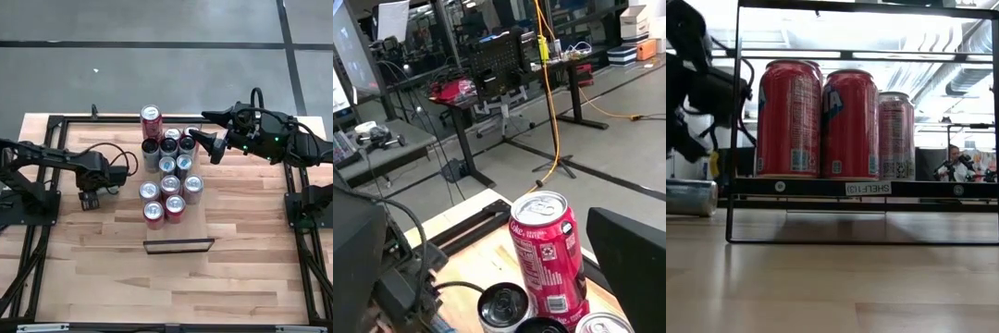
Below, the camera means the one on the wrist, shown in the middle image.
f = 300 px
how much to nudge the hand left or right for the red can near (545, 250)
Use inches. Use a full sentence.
The left/right gap between the gripper fingers and the red can near (545, 250) measures 2.4 in right.

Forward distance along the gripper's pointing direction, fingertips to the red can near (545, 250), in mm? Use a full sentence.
Projected onto the approach axis, the distance from the fingertips to the red can near (545, 250) comes to 129 mm.

